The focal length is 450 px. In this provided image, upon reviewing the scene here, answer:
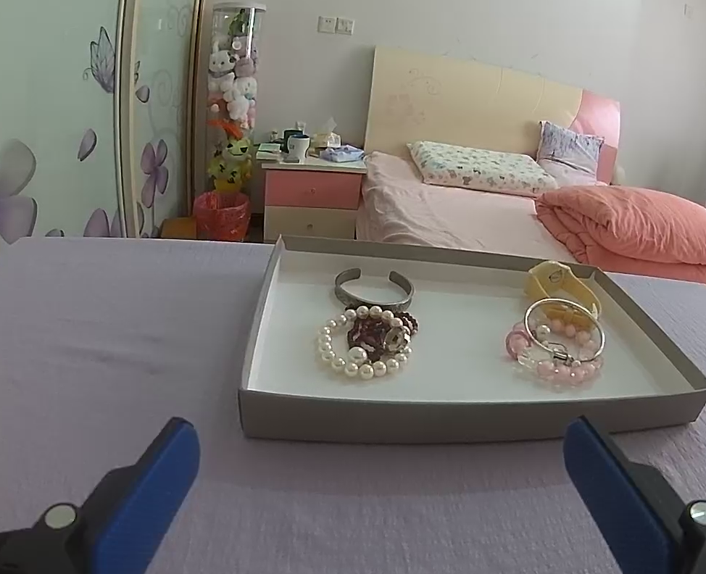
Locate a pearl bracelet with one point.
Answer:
[349,351]

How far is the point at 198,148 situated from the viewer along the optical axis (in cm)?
210.7

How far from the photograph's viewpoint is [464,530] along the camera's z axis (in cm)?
18.9

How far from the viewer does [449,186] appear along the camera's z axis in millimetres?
1842

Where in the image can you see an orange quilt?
[639, 225]

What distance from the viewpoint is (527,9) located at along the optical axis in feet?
6.287

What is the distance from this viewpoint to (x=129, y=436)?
0.218 metres

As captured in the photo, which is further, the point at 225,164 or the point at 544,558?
the point at 225,164

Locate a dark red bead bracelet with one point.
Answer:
[385, 333]

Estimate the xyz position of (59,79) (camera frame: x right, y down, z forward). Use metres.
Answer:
(-0.734, -0.514, 0.838)

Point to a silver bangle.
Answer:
(567, 330)

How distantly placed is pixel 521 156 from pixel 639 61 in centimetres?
111.4

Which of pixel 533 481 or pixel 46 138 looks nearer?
pixel 533 481

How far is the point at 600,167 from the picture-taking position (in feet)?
7.364

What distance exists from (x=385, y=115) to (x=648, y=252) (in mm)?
1401

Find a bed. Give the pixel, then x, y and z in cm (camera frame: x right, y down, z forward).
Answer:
(458,210), at (38.8, -28.5, 160.4)

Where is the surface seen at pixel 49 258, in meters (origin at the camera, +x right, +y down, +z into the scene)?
(-0.318, -0.032, 0.386)

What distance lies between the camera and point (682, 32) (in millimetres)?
1947

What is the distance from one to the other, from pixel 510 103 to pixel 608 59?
76.1 centimetres

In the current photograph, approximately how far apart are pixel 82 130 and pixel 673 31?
10.435 ft

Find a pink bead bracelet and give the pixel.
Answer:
(559, 367)

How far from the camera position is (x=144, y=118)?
55.93 inches

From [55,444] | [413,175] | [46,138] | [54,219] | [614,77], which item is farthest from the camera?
[614,77]
